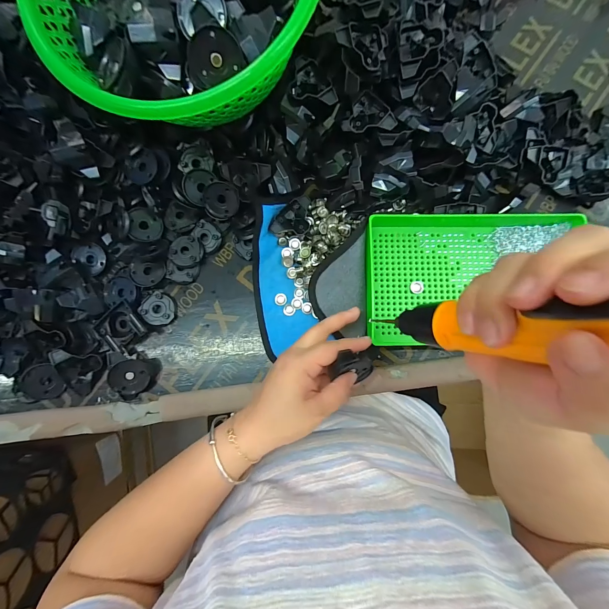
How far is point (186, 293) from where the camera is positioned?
0.366 metres

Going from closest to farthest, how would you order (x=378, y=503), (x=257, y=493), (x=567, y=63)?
(x=378, y=503) → (x=257, y=493) → (x=567, y=63)

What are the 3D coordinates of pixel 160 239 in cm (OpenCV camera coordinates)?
(-18.1, -8.2, 35.9)

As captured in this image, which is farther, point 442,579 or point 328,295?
point 328,295

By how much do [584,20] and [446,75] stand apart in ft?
0.995

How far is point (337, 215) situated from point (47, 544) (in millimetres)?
584

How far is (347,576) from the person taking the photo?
0.631 ft

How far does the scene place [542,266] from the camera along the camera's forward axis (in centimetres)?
12.5

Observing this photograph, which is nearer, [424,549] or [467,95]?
[424,549]

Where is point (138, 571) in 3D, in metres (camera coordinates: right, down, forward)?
(-0.134, 0.215, 0.231)

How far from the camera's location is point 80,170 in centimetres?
33.4

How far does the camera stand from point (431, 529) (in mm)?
219

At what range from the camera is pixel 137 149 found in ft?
1.127

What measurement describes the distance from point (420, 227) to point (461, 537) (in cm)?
30.3

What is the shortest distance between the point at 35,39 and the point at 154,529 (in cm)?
42.1

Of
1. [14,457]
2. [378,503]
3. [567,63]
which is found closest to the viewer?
[378,503]

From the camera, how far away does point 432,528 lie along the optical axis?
22.0cm

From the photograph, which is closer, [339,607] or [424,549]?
[339,607]

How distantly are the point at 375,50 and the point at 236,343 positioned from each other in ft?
1.163

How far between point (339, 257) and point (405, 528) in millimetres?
256

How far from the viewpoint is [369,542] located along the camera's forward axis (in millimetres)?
212

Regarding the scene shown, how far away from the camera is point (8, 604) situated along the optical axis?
1.089ft

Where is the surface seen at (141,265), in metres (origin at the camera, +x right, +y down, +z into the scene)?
(-0.204, -0.049, 0.357)
